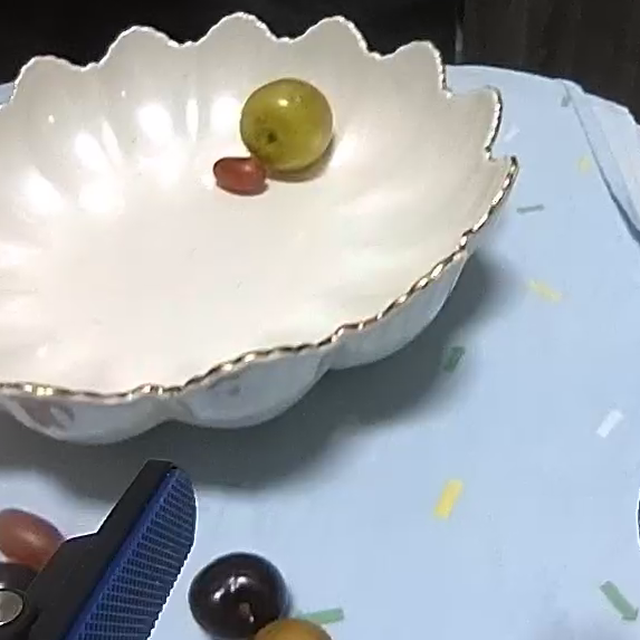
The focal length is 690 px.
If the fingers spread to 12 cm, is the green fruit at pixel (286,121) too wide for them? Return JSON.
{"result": false}
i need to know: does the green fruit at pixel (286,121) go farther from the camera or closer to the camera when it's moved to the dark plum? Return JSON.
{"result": "closer"}
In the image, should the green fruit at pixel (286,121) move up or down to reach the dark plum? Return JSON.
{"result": "down"}
